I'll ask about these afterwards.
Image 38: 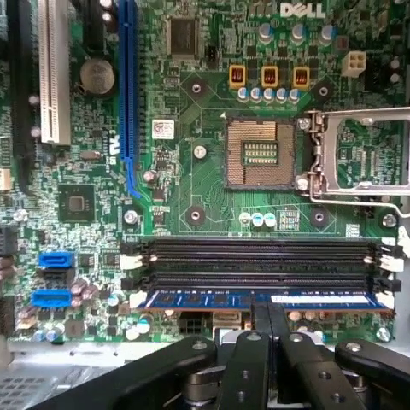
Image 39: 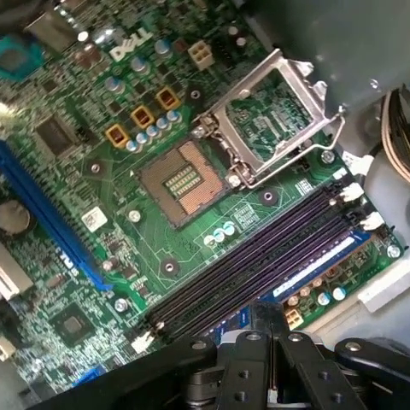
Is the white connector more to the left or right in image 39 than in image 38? left
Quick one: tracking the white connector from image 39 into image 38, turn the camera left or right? right
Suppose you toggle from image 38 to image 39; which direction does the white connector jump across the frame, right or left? left
